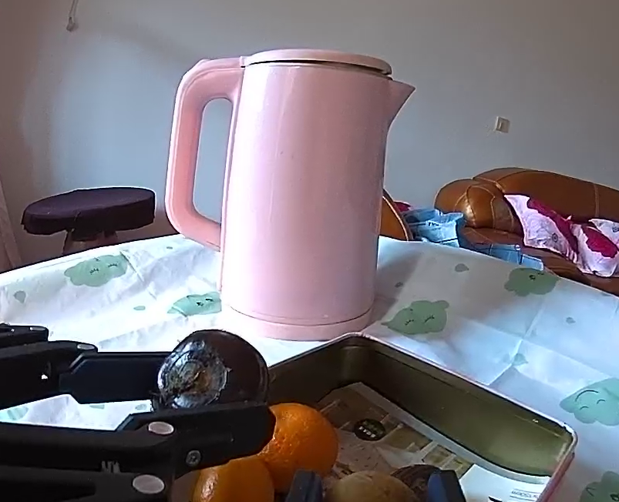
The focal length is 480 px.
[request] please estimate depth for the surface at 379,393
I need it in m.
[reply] 0.285 m
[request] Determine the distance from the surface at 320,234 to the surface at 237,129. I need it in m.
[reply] 0.113 m
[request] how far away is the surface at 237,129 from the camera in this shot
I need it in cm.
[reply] 38.0 cm
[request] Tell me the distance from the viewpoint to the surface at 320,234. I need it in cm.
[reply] 36.7 cm
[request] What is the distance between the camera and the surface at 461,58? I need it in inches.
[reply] 101.5 in
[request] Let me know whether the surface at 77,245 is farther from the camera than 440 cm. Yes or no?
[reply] No
